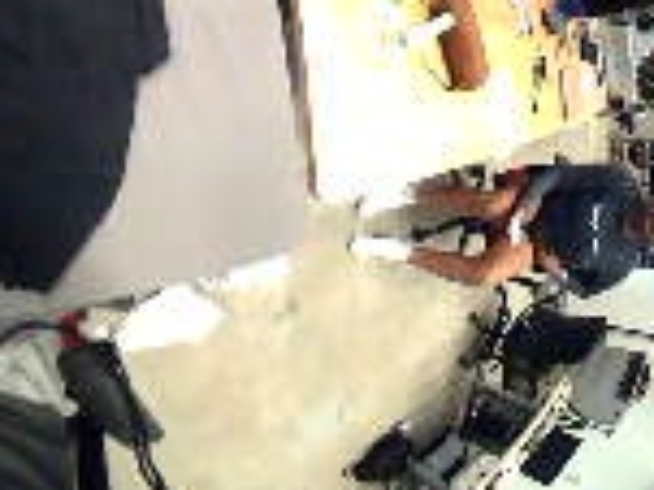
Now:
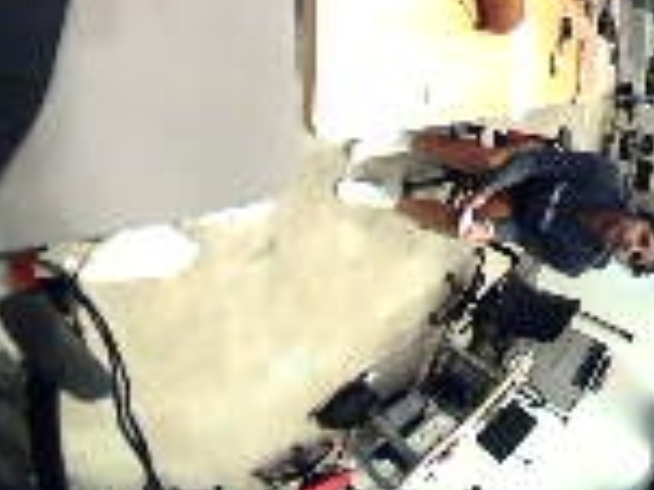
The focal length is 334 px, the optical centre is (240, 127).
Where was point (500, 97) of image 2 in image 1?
[486, 143]
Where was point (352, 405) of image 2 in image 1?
[390, 456]
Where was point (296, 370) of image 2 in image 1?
[330, 426]
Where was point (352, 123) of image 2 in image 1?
[351, 189]
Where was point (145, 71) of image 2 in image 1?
[189, 165]
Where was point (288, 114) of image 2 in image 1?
[295, 187]
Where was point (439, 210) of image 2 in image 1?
[453, 258]
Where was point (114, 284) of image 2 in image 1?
[145, 351]
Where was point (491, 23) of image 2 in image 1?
[462, 84]
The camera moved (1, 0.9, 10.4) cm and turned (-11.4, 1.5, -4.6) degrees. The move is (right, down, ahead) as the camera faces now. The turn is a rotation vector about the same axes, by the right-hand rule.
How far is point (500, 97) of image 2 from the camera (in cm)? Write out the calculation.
Match in image 1: (486, 143)
Lens distortion: too large to triangulate
Depth ≈ 59.4 cm
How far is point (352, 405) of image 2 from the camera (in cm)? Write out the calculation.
Match in image 1: (390, 456)
Lens distortion: too large to triangulate
Depth ≈ 162.4 cm
